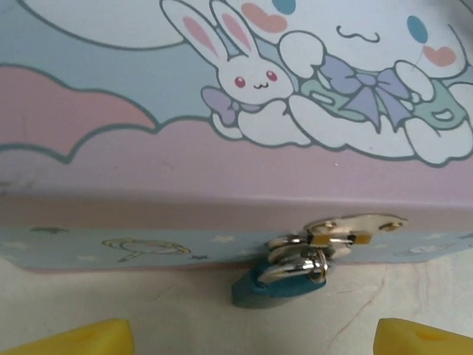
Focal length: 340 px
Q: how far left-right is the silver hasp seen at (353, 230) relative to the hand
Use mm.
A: Right by 21 mm
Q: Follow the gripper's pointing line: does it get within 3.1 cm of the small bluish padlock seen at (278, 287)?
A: Yes
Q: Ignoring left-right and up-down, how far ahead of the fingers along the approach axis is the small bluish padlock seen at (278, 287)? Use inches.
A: About 0.3 in
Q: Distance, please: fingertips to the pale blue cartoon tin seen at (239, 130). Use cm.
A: About 6.1 cm
